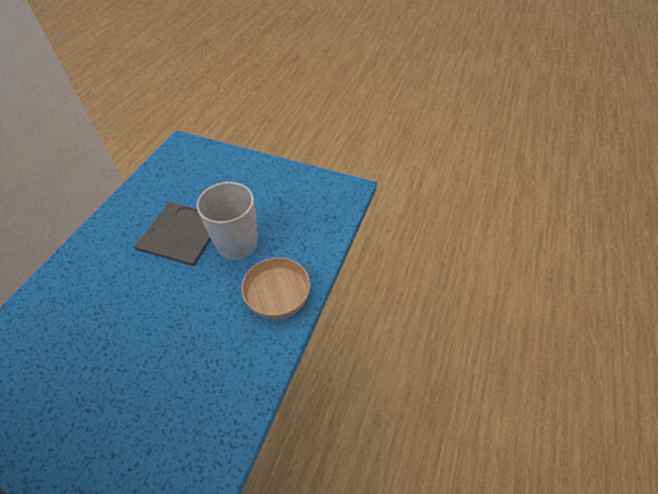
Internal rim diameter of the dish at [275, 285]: 11.5 centimetres
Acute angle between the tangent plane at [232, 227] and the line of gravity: 2°
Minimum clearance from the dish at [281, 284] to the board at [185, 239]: 11.5 centimetres
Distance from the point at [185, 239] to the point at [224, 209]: 9.7 centimetres
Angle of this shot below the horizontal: 52°
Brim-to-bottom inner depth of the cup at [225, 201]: 11.4 centimetres
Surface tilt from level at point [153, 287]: 0°
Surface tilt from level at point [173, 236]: 0°
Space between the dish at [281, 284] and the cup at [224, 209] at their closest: 4.3 centimetres
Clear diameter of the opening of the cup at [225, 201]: 9.2 centimetres
